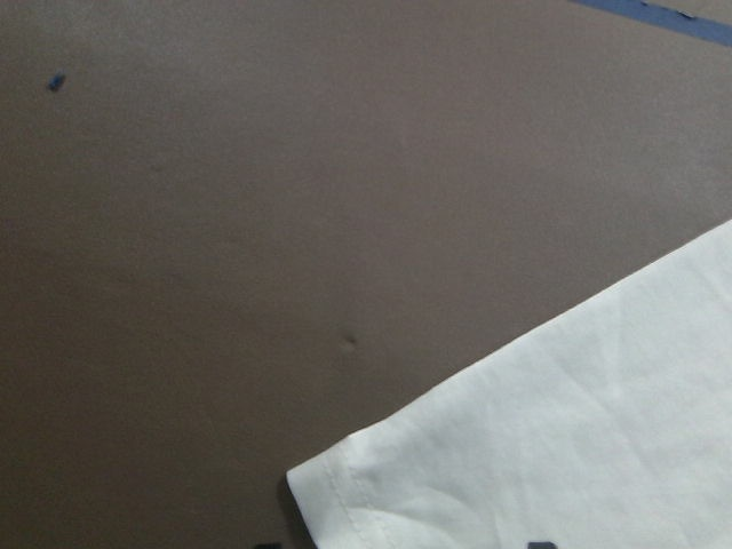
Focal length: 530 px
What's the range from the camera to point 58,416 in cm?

16.1 centimeters

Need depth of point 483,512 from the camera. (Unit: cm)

15.9 centimeters

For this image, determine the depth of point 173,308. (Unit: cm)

17.2 centimeters

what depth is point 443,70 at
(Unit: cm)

19.9 centimeters

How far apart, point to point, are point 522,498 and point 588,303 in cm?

6.6 centimeters

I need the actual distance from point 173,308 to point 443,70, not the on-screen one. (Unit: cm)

12.9 centimeters

